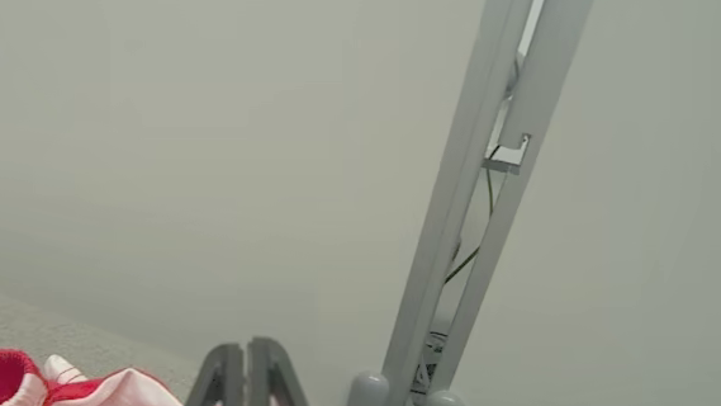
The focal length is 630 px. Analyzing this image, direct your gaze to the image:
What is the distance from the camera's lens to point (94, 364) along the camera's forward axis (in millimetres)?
345

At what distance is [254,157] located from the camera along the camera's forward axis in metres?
0.61

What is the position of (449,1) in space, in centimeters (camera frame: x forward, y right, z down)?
(55.4, 6.7, -15.9)

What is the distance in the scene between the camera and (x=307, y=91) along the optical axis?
0.59m

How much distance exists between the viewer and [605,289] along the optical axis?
1.921ft

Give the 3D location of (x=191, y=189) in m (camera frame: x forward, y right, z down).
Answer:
(0.625, -0.171, -0.015)

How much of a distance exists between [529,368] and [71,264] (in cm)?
50.0

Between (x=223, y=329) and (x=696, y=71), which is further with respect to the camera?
(x=223, y=329)

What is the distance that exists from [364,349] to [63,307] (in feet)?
1.18

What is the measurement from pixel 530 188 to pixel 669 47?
0.14m

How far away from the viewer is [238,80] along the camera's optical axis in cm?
59.3

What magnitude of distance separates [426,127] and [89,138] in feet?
1.11

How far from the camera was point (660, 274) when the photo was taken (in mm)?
572

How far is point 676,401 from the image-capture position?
0.59 meters

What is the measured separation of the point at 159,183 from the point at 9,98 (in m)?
0.19

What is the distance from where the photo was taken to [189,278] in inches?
25.56

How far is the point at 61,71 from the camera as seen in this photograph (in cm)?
61.7

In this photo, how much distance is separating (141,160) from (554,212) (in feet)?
1.29

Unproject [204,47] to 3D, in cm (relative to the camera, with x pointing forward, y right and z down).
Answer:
(59.1, -14.6, -14.4)
